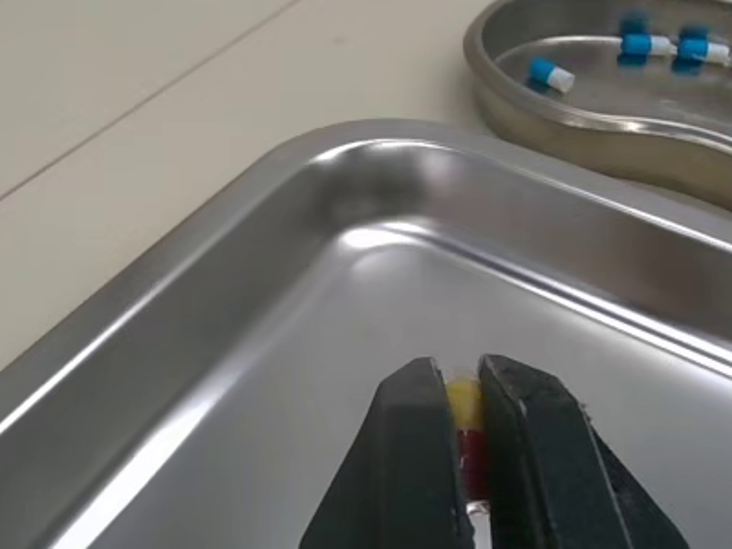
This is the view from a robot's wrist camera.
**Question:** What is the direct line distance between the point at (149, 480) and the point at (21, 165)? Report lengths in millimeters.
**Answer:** 132 mm

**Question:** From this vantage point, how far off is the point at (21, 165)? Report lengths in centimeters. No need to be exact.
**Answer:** 24 cm

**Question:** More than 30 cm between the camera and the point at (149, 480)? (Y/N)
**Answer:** N

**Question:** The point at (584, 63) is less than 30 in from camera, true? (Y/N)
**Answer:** Y

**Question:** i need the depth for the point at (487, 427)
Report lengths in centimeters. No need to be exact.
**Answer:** 9 cm

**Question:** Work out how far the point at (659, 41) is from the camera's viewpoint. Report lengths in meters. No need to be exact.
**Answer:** 0.29 m

